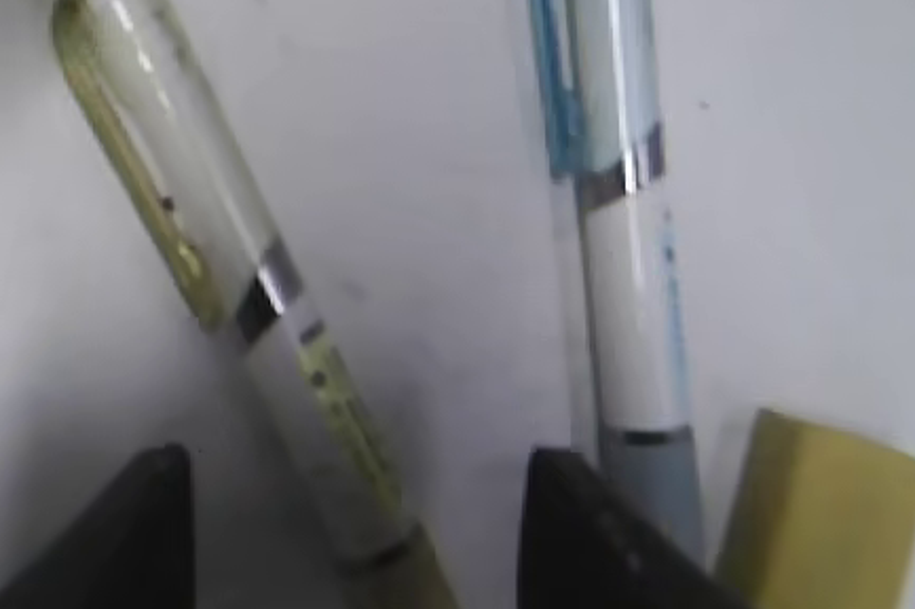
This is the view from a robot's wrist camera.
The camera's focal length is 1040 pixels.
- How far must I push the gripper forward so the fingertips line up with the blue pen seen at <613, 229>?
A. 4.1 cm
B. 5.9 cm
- A
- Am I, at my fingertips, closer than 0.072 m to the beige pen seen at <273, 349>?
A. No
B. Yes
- B
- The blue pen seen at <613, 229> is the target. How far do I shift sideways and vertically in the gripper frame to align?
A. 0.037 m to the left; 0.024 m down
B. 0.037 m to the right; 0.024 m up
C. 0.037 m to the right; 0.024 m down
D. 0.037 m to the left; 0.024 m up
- B
